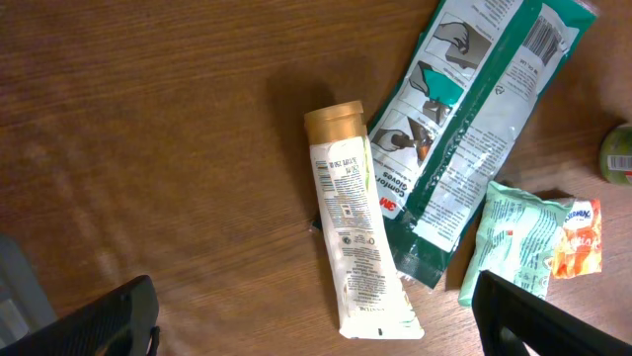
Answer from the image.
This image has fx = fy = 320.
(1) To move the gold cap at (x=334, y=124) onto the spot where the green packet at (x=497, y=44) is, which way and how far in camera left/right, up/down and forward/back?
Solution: right: 14.9 cm / up: 8.0 cm / forward: 4.7 cm
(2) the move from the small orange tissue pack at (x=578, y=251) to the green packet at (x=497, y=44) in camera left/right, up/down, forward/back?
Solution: left: 9.7 cm / up: 19.2 cm / back: 2.9 cm
